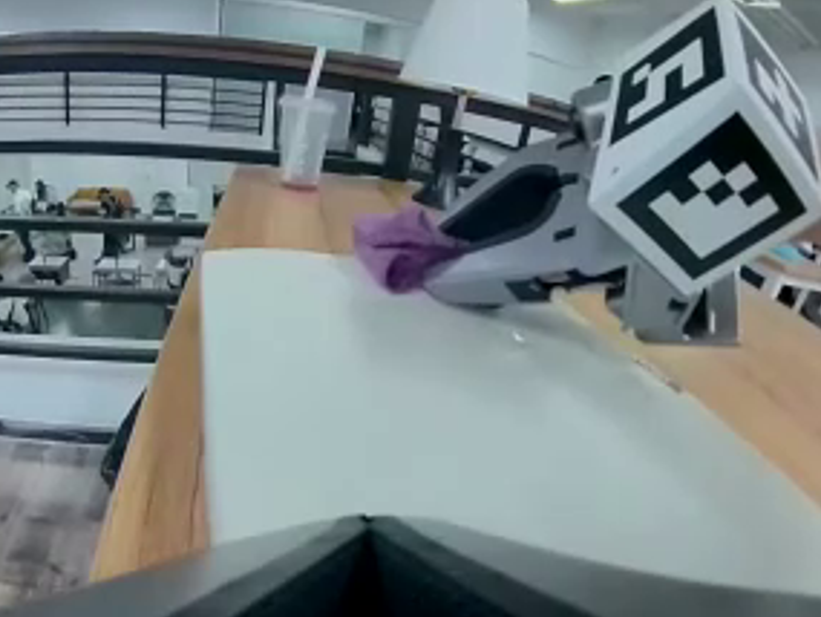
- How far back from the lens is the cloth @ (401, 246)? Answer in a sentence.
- Looking through the camera, the cloth @ (401, 246) is about 25.4 centimeters away.
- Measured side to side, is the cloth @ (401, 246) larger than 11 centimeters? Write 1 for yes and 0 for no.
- 0
